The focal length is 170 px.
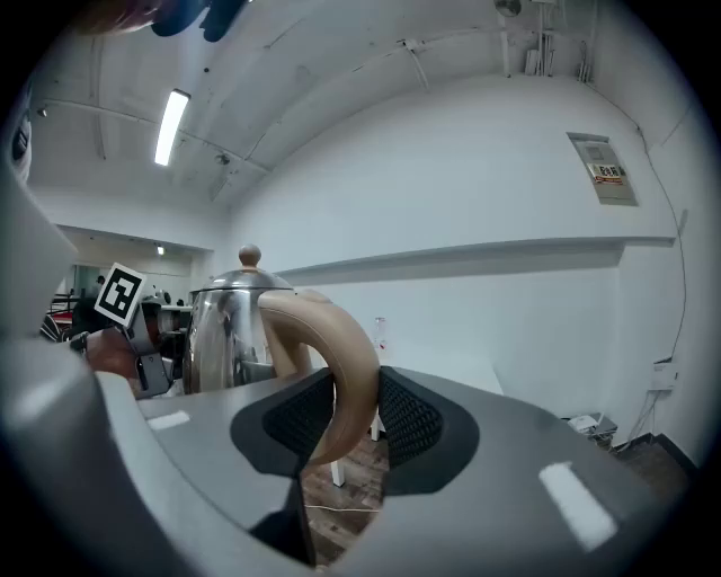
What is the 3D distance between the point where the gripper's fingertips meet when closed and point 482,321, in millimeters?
1117

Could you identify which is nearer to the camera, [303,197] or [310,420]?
[310,420]

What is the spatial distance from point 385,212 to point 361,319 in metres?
0.83

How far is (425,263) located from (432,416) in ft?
3.79

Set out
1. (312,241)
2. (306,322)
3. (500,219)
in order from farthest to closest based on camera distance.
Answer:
(312,241) > (500,219) > (306,322)

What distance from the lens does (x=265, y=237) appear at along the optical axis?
1.91 meters

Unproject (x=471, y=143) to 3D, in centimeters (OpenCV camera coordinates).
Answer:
(77.4, -100.8, 85.8)

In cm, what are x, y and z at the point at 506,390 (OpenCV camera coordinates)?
(91.9, 65.6, 78.4)

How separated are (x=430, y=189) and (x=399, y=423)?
124.3 centimetres

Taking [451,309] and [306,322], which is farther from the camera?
[451,309]

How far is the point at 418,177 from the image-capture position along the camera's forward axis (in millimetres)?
1039

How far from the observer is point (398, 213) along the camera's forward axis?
1.09 meters

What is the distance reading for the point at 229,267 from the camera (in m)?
2.47

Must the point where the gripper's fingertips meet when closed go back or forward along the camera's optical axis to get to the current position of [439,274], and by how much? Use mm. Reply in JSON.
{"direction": "forward", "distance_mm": 960}

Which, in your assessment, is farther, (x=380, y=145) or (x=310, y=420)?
(x=380, y=145)

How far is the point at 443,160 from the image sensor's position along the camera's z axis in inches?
37.68

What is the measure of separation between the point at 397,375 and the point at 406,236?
1072 mm

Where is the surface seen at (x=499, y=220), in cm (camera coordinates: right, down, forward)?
(79.1, -38.2, 78.0)

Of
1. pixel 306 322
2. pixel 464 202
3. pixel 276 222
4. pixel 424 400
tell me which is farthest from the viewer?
pixel 276 222

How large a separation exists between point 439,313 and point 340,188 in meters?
1.29

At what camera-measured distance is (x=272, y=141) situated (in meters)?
1.63

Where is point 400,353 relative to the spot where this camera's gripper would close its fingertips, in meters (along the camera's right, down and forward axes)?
(0.287, 0.421, 1.048)

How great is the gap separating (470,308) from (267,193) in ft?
8.88

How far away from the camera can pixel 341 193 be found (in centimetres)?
135.9

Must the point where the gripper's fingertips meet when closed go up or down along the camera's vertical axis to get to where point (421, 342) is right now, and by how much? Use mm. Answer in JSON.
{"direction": "down", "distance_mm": 320}

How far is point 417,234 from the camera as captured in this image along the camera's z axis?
1019 millimetres

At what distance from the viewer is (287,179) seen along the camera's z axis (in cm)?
182.3
